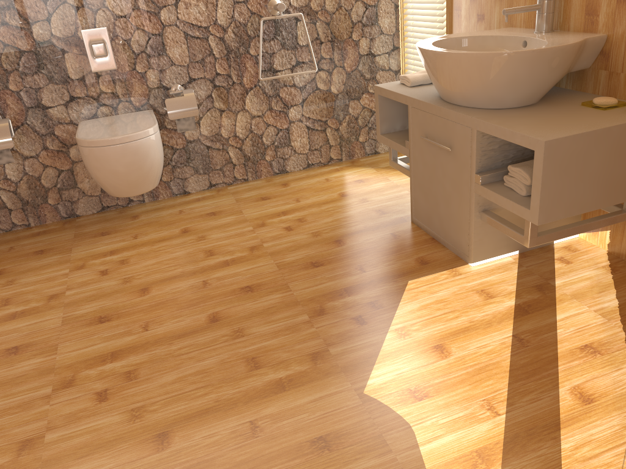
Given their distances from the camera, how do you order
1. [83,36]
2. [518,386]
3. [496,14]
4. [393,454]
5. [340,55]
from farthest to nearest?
[340,55], [83,36], [496,14], [518,386], [393,454]

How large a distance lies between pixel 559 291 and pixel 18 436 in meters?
1.73

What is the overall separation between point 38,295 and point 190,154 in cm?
114

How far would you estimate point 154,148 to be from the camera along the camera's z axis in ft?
8.18

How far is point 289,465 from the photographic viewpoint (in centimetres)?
131

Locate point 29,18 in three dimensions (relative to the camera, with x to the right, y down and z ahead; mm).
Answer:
(-1317, -1005, 2515)

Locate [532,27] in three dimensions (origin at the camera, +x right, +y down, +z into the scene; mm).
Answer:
(877, -825, 2162)

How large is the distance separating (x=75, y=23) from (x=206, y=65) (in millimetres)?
644

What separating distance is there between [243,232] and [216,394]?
1097 millimetres

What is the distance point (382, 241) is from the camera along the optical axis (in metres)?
2.33

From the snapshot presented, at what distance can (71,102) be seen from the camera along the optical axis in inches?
107

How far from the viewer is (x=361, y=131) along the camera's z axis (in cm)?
329

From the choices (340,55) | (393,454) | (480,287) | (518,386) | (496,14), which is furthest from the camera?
(340,55)

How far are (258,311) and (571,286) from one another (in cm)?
109

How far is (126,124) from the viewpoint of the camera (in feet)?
8.43

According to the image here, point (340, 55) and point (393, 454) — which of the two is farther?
point (340, 55)

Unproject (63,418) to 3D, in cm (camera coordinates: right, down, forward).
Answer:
(-71, 52, 154)

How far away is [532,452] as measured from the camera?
1.27 meters

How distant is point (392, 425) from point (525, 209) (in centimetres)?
78

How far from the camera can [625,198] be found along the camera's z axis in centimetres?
173

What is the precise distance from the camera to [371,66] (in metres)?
3.15

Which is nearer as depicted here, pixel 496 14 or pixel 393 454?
pixel 393 454

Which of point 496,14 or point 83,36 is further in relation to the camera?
point 83,36
